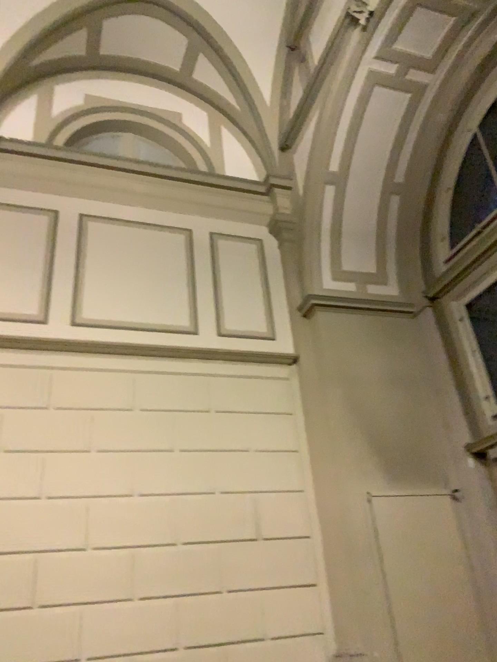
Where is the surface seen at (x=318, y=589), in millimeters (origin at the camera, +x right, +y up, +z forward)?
(548, -2049, 4270)

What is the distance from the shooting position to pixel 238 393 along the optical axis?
4.93 m

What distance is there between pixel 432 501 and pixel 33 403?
10.7 ft

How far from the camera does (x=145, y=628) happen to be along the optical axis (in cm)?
379

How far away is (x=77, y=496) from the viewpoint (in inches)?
161

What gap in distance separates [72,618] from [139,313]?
244 cm

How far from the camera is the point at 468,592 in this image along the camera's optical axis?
13.9 feet

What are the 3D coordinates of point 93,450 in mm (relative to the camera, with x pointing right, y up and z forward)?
(-1193, -974, 4285)

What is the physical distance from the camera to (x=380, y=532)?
4.28 m

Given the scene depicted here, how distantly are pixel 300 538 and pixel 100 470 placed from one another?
167cm

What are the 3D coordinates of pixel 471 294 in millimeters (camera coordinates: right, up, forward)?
(1985, 261, 4910)

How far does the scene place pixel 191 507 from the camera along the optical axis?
4.30 metres

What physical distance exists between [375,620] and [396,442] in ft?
4.60

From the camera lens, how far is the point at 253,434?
15.7ft

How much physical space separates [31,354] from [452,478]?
366 centimetres

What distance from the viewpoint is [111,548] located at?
3.98 metres

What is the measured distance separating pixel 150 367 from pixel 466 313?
9.37ft

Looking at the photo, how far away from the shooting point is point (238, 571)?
13.6ft
